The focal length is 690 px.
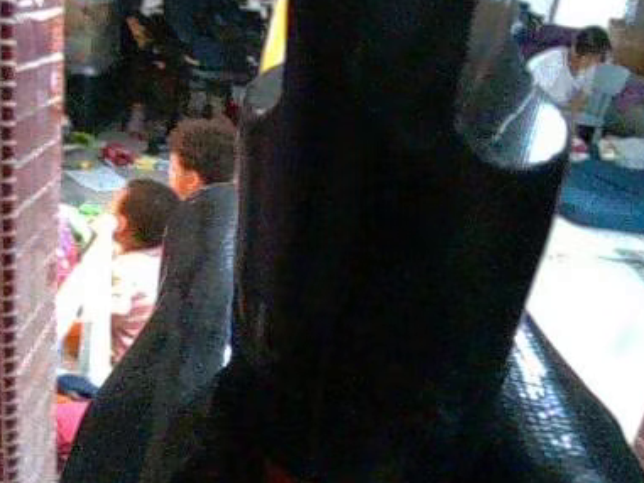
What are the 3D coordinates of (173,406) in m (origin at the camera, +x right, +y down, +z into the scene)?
(-0.013, 0.014, 0.059)

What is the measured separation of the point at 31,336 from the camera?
749 millimetres

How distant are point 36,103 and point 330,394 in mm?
687

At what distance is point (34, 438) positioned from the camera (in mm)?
814

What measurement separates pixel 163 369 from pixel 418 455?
0.078 feet

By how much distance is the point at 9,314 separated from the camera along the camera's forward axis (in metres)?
0.69

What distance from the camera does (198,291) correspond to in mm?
70

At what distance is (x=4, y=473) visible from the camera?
774 millimetres

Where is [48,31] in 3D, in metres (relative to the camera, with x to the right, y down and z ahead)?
(-0.276, -0.213, 0.676)

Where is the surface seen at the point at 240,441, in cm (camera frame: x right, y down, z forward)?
(-0.7, 1.8, 6.2)

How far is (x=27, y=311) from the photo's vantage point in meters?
0.72

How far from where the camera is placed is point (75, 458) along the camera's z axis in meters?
0.06

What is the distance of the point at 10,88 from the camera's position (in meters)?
0.59

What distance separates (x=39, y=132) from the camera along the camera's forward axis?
27.10 inches

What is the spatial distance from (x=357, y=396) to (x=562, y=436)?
0.02 meters
